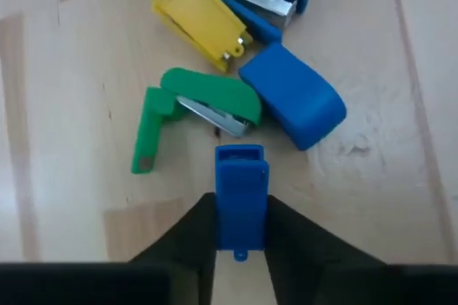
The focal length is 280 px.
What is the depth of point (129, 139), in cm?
11.6
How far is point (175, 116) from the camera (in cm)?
10.4
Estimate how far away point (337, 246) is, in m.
0.067
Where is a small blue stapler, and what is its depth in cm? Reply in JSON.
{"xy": [241, 188], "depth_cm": 8.6}
